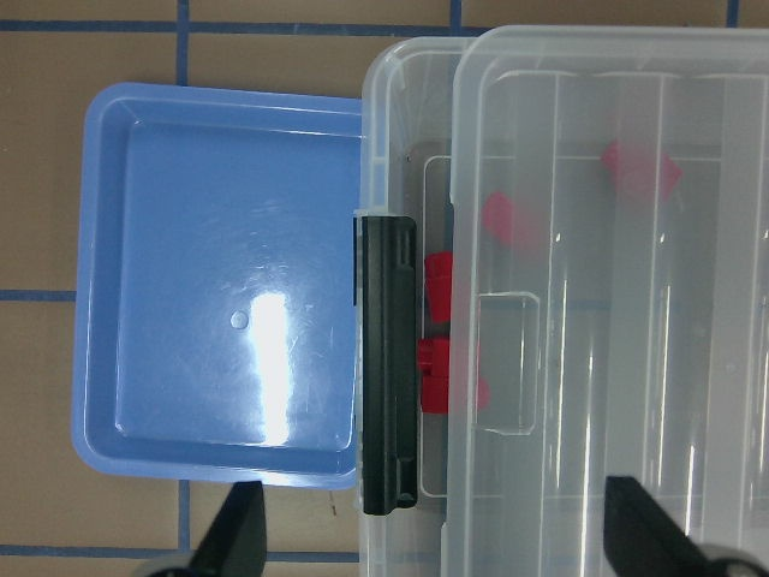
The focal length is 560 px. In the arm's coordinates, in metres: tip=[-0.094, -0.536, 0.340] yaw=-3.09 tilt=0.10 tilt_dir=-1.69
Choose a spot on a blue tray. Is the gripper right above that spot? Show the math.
Blue tray: at (214, 319)
Spot straight below the gripper: (406, 383)
Gap right in the picture ≈ -0.166 m
Gap up in the picture ≈ 0.031 m
Picture right, in the arm's axes = (cos(yaw), sin(yaw)) = (cos(-3.09), sin(-3.09)) = (-0.999, -0.052)
Picture up, in the arm's axes = (-sin(yaw), cos(yaw)) = (0.052, -0.999)
Move = gap right * picture right + gap up * picture up = -0.166 * (-0.999, -0.052) + 0.031 * (0.052, -0.999) = (0.167, -0.022) m
Target = tip + move = (-0.094, -0.536) + (0.167, -0.022) = (0.073, -0.558) m
Length of the move = sqrt(0.167^2 + (-0.022)^2) = 0.168 m
Lined up (within 0.02 m)? 0.168 >= 0.02, so no
